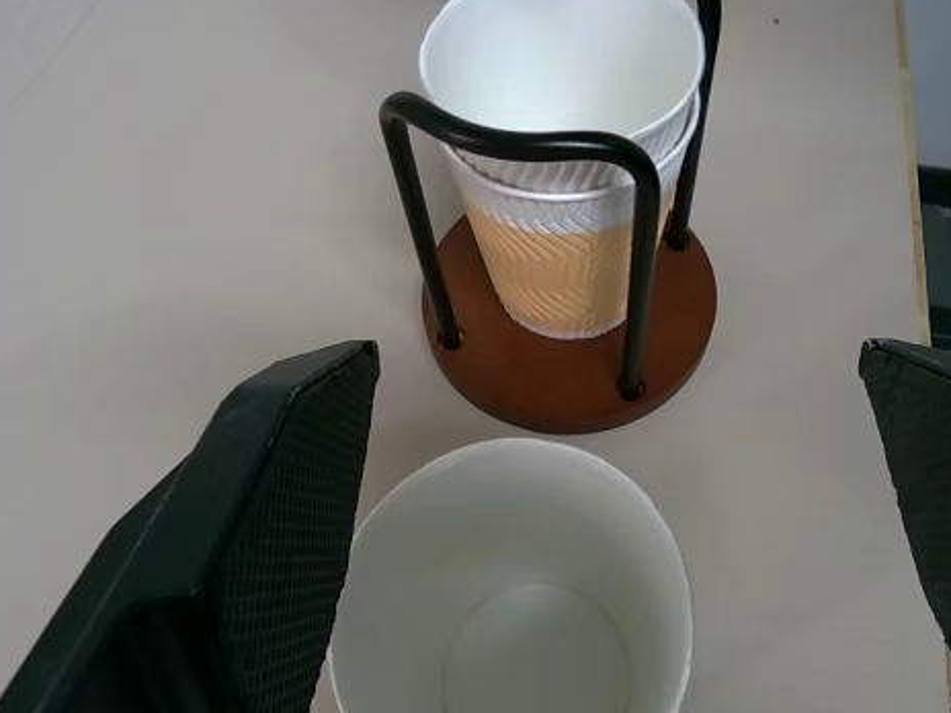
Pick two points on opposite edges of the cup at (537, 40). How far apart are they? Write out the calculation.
Real span ≈ 7.2 cm
Endpoints: (432, 20), (700, 73)
Span in the image = sqrt((700 - 432)^2 + (73 - 20)^2) = 273 px
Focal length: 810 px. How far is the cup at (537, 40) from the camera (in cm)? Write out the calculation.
Distance from the camera = focal length * real span / span in the image = 810 * 7.2 / 273 = 21.4 cm
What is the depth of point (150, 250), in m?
0.318
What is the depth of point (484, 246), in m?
0.244
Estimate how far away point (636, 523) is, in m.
0.173
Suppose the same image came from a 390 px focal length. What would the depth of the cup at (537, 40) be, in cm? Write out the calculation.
Distance from the camera = focal length * real span / span in the image = 390 * 7.2 / 273 = 10.3 cm
